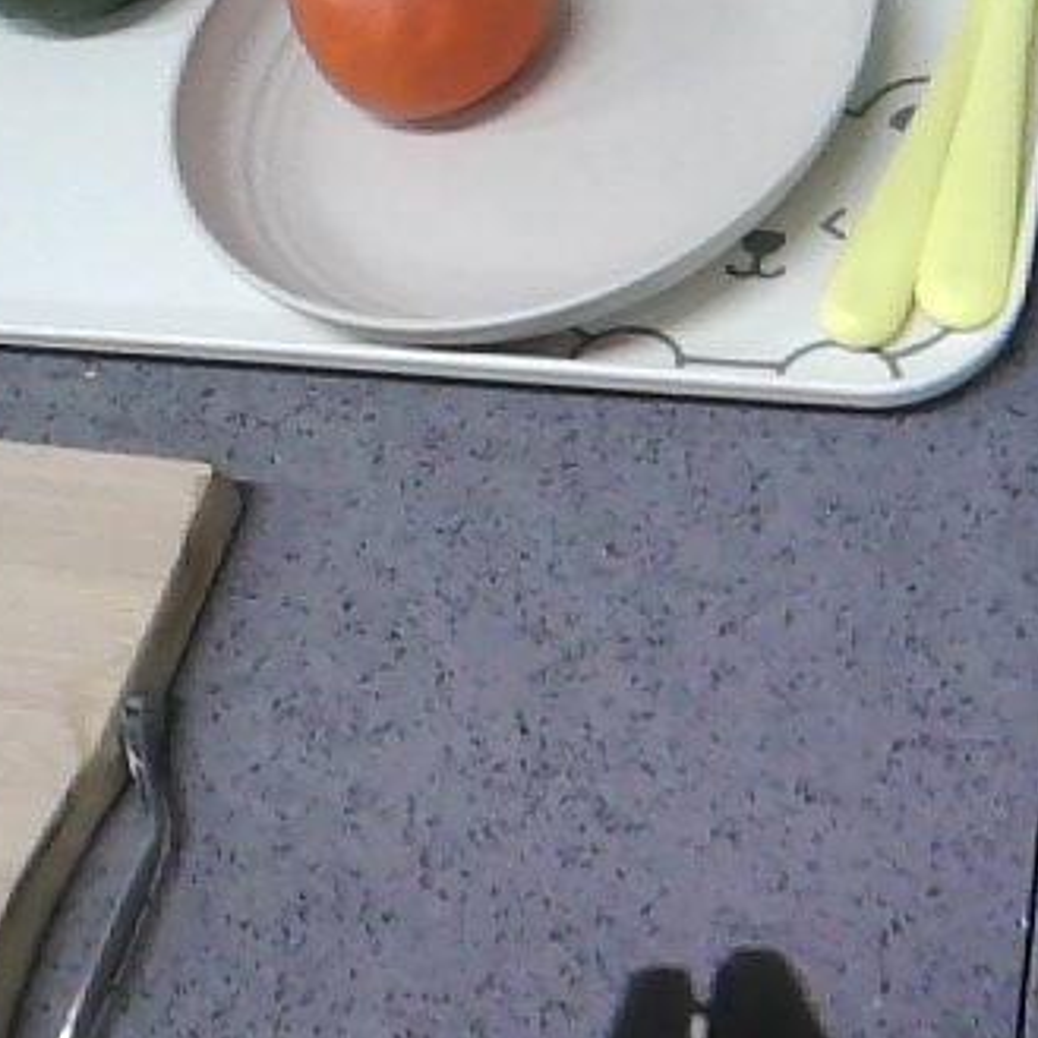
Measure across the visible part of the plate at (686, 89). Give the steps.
Actual span ≈ 18.4 cm
Edges: (171, 138), (828, 138)
Span in the image = 828 - 171 = 657 px
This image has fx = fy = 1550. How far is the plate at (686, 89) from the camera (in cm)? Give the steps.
Depth = focal length × actual span / span in the image = 1550 × 18.4 / 657 = 43.4 cm
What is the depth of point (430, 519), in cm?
39.4
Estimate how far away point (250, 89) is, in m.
0.464
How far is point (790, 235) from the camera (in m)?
0.408
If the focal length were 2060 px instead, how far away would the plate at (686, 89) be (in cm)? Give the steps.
Depth = focal length × actual span / span in the image = 2060 × 18.4 / 657 = 57.7 cm
